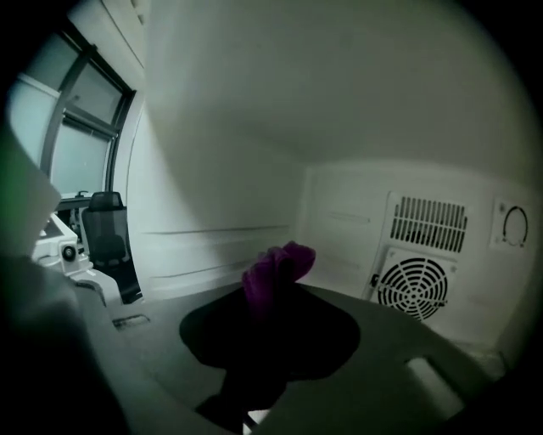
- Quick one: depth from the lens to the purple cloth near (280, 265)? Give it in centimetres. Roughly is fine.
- Roughly 9 cm.
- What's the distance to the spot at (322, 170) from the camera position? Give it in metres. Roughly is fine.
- Somewhere near 0.16 m.
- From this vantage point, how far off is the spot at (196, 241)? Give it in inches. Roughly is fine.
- It's about 4 in away.
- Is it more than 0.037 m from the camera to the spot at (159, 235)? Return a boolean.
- true
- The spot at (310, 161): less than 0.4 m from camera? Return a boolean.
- true
